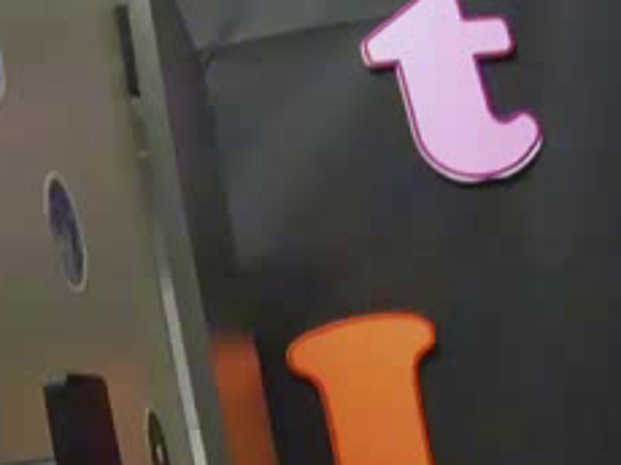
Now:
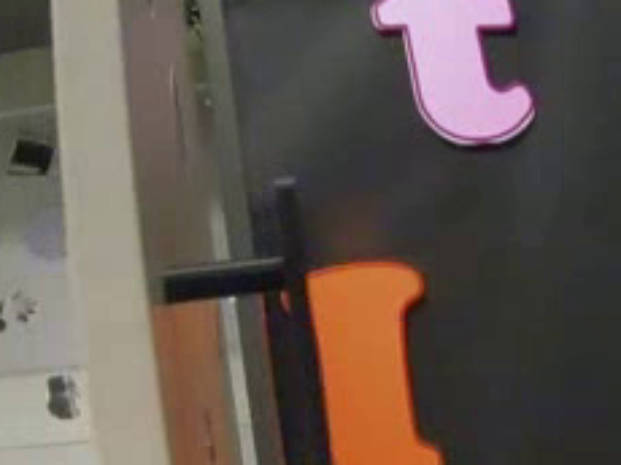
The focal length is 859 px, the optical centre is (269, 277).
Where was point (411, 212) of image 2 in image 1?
[418, 258]
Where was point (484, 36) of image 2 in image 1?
[482, 64]
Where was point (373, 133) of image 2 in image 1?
[372, 178]
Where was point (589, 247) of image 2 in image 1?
[609, 280]
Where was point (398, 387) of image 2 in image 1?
[414, 442]
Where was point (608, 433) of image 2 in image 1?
out of view
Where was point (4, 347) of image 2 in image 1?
out of view
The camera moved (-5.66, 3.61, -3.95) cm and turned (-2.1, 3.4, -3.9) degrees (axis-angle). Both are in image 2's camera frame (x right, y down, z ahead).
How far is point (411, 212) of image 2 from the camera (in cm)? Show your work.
In image 1: (418, 258)
Lens distortion: too large to triangulate
Estimated depth ≈ 100.5 cm
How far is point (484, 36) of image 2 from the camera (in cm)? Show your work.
In image 1: (482, 64)
Lens distortion: too large to triangulate
Estimated depth ≈ 107.1 cm
